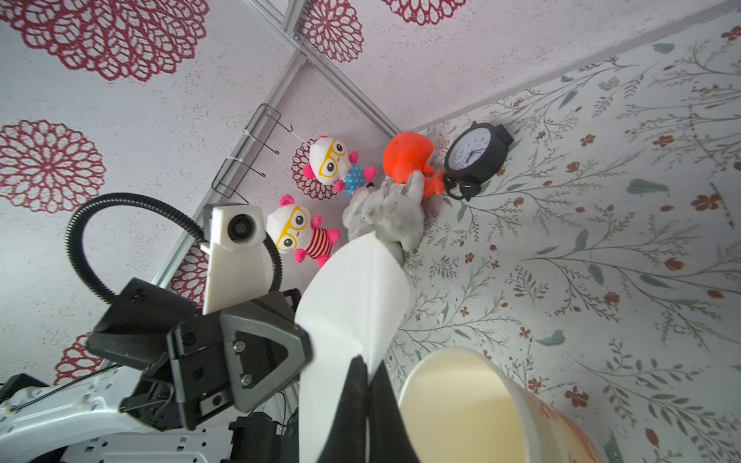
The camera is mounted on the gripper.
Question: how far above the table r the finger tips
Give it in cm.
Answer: 26.0 centimeters.

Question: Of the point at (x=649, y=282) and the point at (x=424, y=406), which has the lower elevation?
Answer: The point at (x=649, y=282).

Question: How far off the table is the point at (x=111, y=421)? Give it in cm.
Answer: 31.8 centimeters.

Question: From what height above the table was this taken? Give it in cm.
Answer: 32.7 centimeters.

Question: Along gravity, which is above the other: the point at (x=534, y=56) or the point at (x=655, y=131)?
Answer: The point at (x=534, y=56).

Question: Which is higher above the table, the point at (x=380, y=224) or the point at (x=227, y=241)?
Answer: The point at (x=227, y=241).

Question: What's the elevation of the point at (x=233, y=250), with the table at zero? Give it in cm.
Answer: 30.9 centimeters.

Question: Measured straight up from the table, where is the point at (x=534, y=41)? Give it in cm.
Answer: 4.5 centimeters.

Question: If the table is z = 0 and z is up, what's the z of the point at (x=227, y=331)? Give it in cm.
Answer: 28.9 centimeters.

